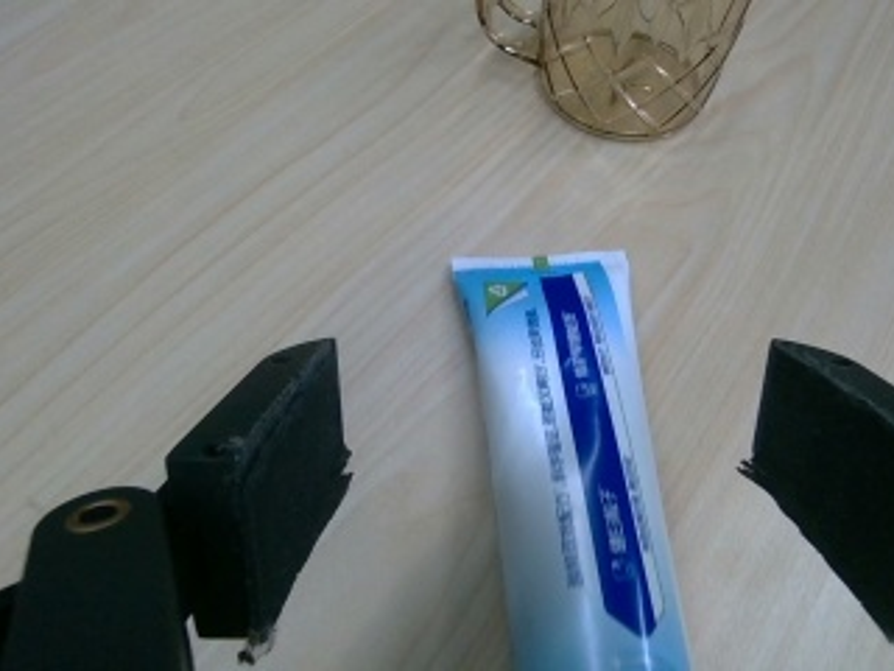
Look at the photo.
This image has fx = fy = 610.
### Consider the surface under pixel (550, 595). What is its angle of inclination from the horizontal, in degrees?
31

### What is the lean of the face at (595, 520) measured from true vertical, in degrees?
82

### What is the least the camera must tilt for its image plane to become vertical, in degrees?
61

